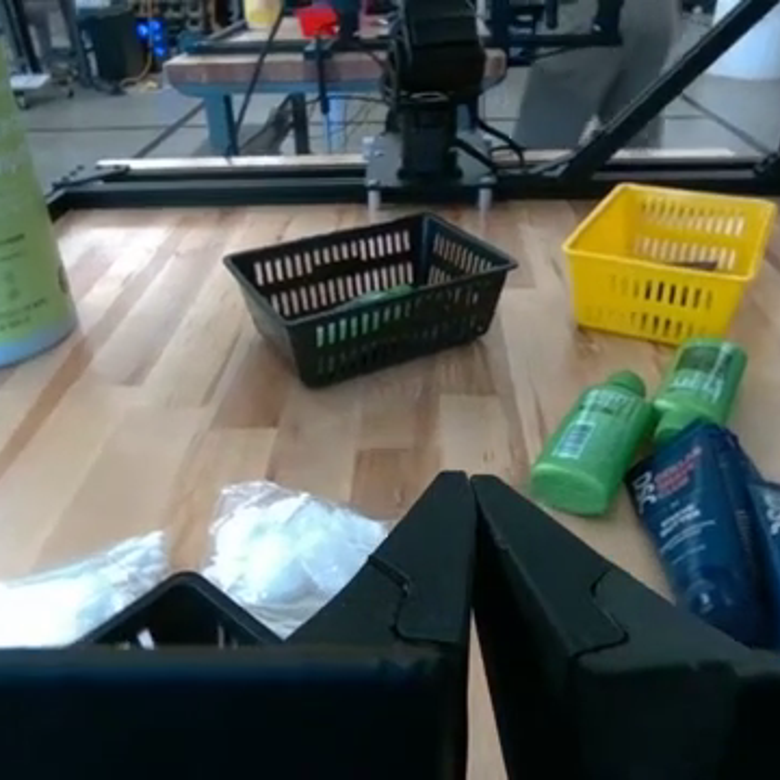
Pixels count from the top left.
The separation between the fingertips and the black basket near (408,261) measures 41.3 centimeters.
The left/right gap between the gripper fingers and the green bottle near (581,466) measures 6.5 centimeters to the right.
The camera is separated from the green bottle near (581,466) by 30.9 centimeters.
